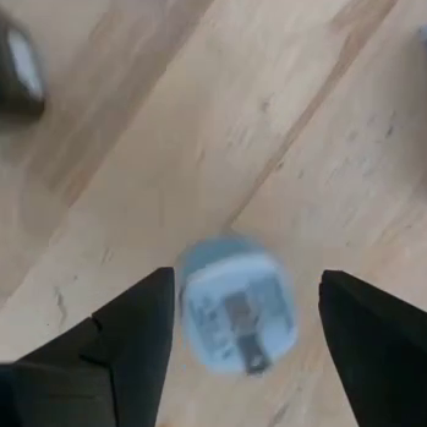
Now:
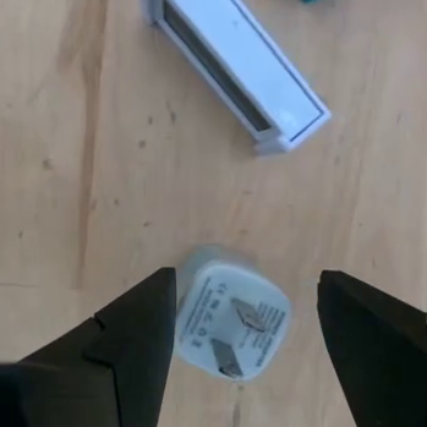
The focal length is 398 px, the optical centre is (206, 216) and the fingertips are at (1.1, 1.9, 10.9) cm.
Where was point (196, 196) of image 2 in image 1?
[367, 207]
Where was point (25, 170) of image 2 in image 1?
[242, 103]
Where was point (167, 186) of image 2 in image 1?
[349, 184]
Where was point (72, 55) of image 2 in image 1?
[346, 23]
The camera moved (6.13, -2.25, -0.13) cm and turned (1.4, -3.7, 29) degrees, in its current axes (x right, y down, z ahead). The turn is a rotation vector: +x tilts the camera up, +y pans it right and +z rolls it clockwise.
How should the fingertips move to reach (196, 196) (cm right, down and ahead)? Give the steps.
In image 1: (367, 207)
Lens distortion: small
Without the rotation = (367, 207) rotated by (-1.4, 3.7, -29) degrees = (373, 131)
Parallax in x = 373 - 196 = 177 px
Pixels from centre = 373 - 206 = 167 px
Depth = (focal length · move right - pixels from centre · move ahead) / parallax = (398 · 6.13 - 167 · (-0.13)) / 177 = (2439.74 - (-21.71)) / 177 = 2461.45 / 177 = 13.9 cm
Right of the camera = (x - centre x) · depth / focal length = (196 - 206) · 13.9 / 398 = -0.3 cm
Down from the camera = (y - centre y) · depth / focal length = (196 - 216) · 13.9 / 398 = -0.7 cm
Offset = (right, down, depth) - fingertips = (-0.3, -0.7, 13.9) - (1.1, 1.9, 10.9) = (-1.4, -2.6, 3.0) cm
Would closing now pinch that exact spot? no
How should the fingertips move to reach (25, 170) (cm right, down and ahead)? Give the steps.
In image 1: (242, 103)
Lens distortion: small
Without the rotation = (242, 103) rotated by (-1.4, 3.7, -29) degrees = (210, 103)
Parallax in x = 210 - 25 = 185 px
Pixels from centre = 210 - 206 = 4 px
Depth = (focal length · move right - pixels from centre · move ahead) / parallax = (398 · 6.13 - 4 · (-0.13)) / 185 = (2439.74 - (-0.52)) / 185 = 2440.26 / 185 = 13.2 cm
Right of the camera = (x - centre x) · depth / focal length = (25 - 206) · 13.2 / 398 = -6.0 cm
Down from the camera = (y - centre y) · depth / focal length = (170 - 216) · 13.2 / 398 = -1.5 cm
Offset = (right, down, depth) - fingertips = (-6.0, -1.5, 13.2) - (1.1, 1.9, 10.9) = (-7.1, -3.4, 2.3) cm
Would closing now pinch that exact spot? no
